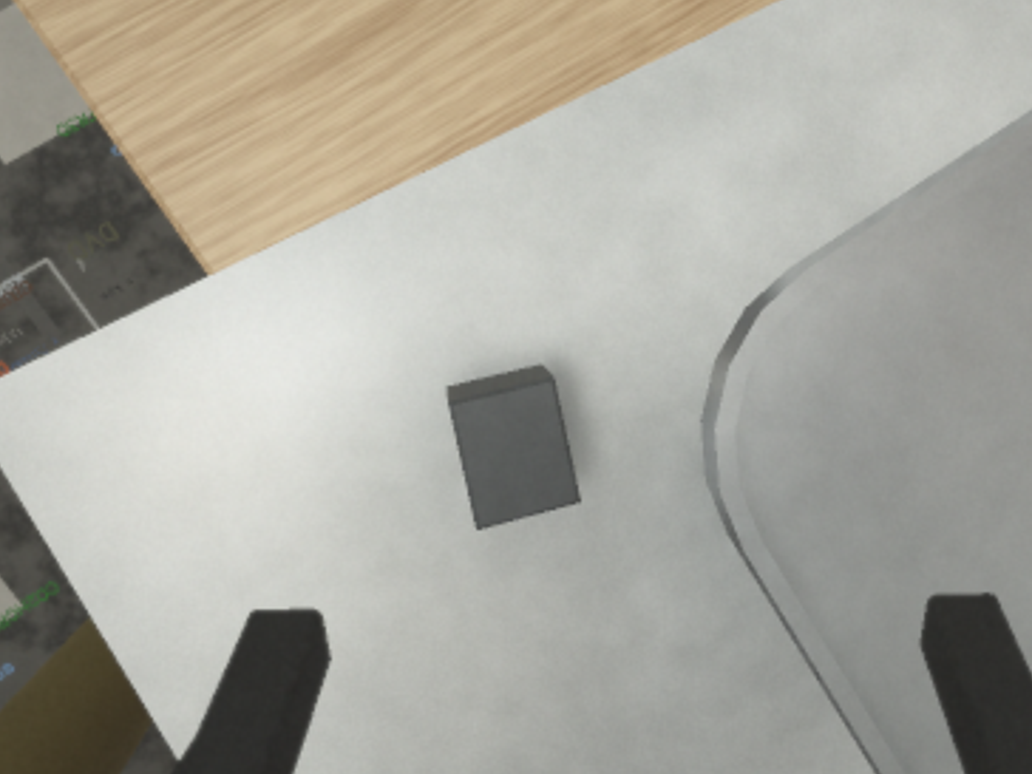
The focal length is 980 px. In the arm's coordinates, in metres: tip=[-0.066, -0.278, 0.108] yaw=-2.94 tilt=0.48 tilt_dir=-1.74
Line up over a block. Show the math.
Block: pixel (511, 446)
Spot straight below the gripper: (540, 456)
Offset right in the picture ≈ -0.006 m
Offset up in the picture ≈ 0.003 m
Picture right, in the arm's axes = (cos(yaw), sin(yaw)) = (cos(-2.94), sin(-2.94)) = (-0.980, -0.200)
Picture up, in the arm's axes = (-sin(yaw), cos(yaw)) = (0.200, -0.980)
Move = offset right × picture right + offset up × picture up = -0.006 × (-0.980, -0.200) + 0.003 × (0.200, -0.980) = (0.006, -0.002) m
Goal = tip + move = (-0.066, -0.278) + (0.006, -0.002) = (-0.060, -0.280) m
Distance to move = √(0.006² + (-0.002)²) = 0.006 m
Lined up already (within 0.02 m)? 0.006 < 0.02, so yes
